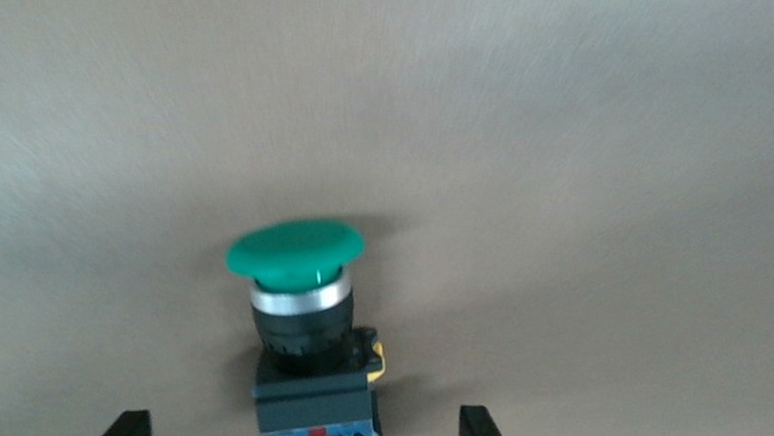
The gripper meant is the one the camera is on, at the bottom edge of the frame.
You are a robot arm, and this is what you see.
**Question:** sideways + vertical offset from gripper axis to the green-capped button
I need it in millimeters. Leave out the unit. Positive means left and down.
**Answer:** [3, -54]

